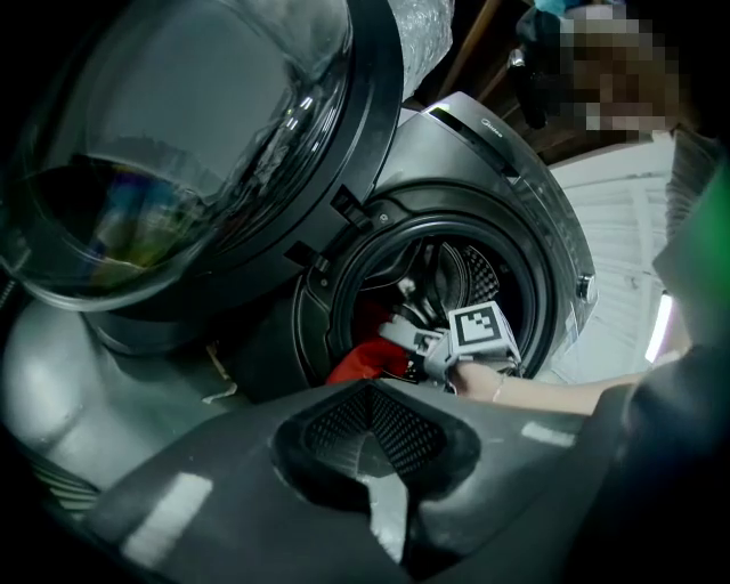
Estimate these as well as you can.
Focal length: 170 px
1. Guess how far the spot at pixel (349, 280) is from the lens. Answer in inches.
Roughly 10.6 inches.
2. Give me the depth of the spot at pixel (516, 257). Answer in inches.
It's about 9.2 inches away.
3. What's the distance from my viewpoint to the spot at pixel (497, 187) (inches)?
Estimated at 8.0 inches.
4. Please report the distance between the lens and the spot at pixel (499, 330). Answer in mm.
Around 169 millimeters.
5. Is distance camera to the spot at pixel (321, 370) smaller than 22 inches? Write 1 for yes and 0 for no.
1
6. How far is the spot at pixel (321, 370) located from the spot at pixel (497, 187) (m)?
0.437 meters or so.
